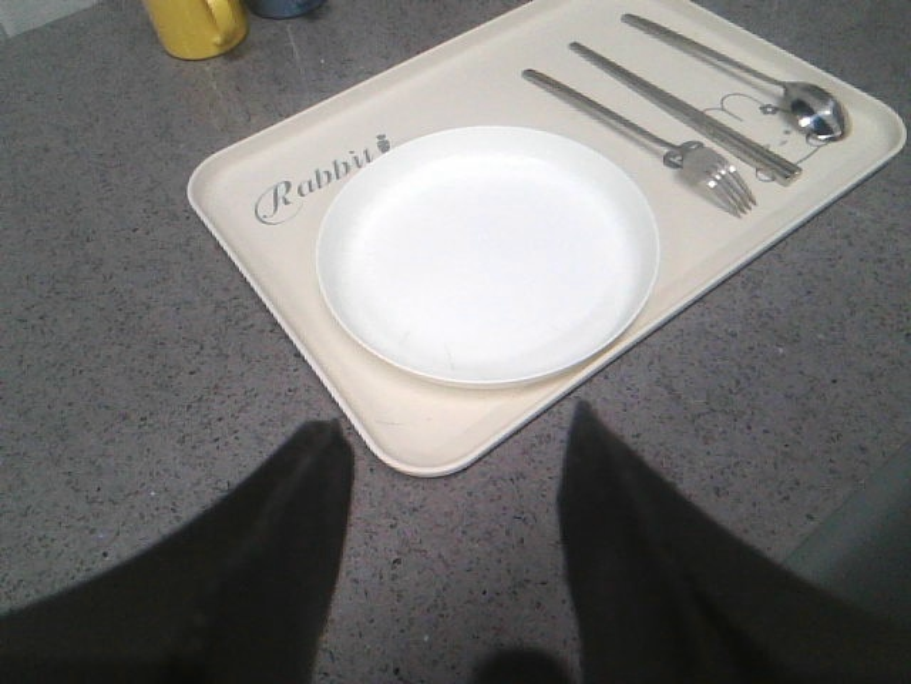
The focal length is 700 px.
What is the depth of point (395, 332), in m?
0.363
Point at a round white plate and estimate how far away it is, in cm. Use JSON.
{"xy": [488, 252], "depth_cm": 39.3}
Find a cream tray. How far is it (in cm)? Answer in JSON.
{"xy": [261, 193], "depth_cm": 43.6}
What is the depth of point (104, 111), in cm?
50.0
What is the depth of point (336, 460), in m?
0.113
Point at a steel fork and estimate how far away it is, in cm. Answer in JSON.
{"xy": [703, 167], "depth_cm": 42.3}
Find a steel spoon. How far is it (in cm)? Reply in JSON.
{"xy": [814, 107], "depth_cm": 43.8}
